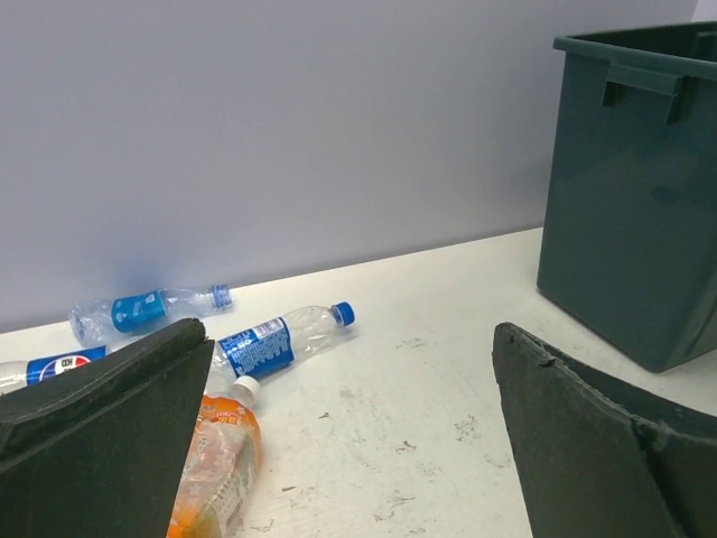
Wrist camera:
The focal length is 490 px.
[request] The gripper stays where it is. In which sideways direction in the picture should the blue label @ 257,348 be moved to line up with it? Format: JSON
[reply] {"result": "right"}
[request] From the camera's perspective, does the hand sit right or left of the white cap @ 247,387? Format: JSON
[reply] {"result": "right"}
